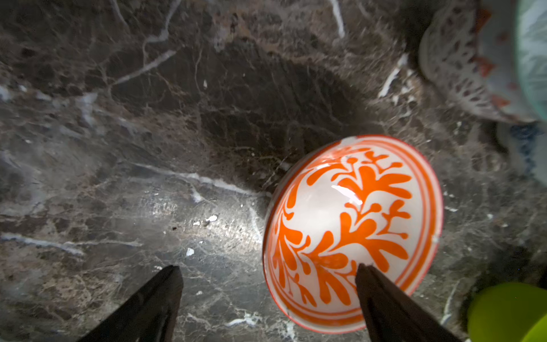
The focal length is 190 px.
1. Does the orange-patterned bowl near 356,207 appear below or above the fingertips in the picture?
In the picture, the orange-patterned bowl near 356,207 is above the fingertips.
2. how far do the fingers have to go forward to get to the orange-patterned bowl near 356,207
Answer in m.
Estimated 0.060m.
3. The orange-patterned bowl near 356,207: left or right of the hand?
The orange-patterned bowl near 356,207? right.
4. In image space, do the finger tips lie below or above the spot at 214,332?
The finger tips appear above the spot at 214,332 in the shot.
